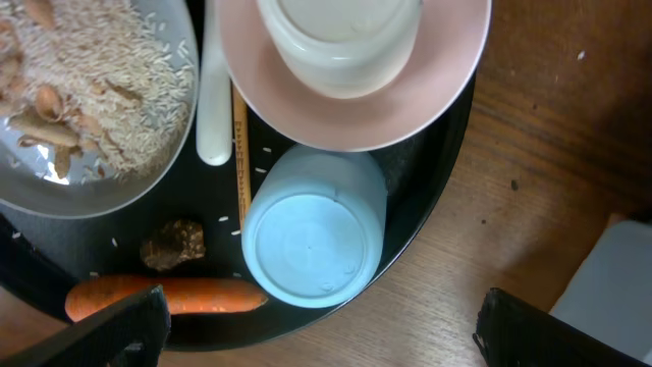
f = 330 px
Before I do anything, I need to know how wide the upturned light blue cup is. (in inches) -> About 2.3 inches
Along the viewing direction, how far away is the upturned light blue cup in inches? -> About 5.4 inches
